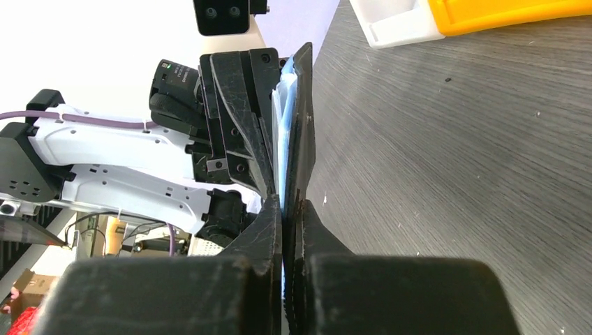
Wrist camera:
The spot at pixel 407,121 sits 0.304 meters from the camera.
The spot at pixel 417,46 lies at a distance from the spot at pixel 218,118 of about 0.224 meters.
Comparing how far the spot at pixel 90,114 and the spot at pixel 403,37 are from the camera, the nearer is the spot at pixel 403,37.
A string stretched from the spot at pixel 90,114 to the spot at pixel 407,121 would measure 0.365 meters.
The distance from the camera to the spot at pixel 218,118 comes out to 0.254 meters.
A string stretched from the spot at pixel 419,173 to the spot at pixel 403,37 would measure 0.132 meters.
From where the picture was taken, the spot at pixel 419,173 is about 0.268 meters away.
